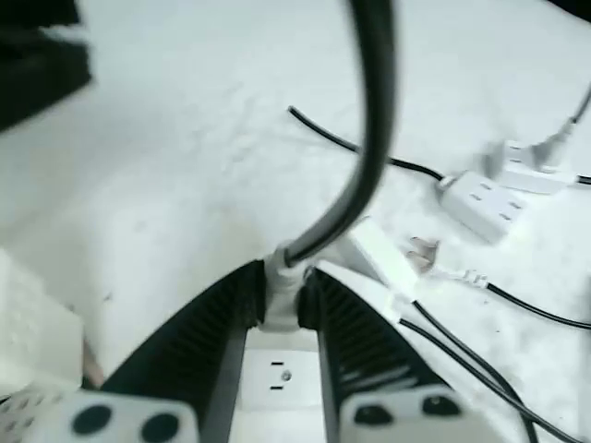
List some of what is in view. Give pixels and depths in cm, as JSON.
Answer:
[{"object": "white socket block", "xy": [276, 370], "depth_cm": 21.9}]

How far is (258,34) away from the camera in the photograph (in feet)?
1.280

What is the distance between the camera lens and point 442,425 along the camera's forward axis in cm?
7.1

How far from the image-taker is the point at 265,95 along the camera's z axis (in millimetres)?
349

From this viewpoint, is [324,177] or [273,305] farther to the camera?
[324,177]

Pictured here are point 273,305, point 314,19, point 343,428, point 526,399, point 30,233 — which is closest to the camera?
point 343,428

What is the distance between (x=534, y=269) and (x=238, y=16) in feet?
1.116

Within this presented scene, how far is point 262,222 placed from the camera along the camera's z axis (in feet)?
0.943

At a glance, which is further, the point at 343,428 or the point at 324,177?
the point at 324,177

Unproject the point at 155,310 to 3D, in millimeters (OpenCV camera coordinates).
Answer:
(-91, 54, 255)

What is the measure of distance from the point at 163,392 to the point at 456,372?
20.3cm

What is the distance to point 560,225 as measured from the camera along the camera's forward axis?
28.7 centimetres

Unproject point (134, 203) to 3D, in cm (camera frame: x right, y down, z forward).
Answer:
(-12.0, -1.3, 29.5)

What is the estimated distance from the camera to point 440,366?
24.0 cm

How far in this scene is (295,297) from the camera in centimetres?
13.1

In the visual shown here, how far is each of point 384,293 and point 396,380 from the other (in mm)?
152

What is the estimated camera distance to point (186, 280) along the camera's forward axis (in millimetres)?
266

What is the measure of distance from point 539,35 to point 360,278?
0.322 m
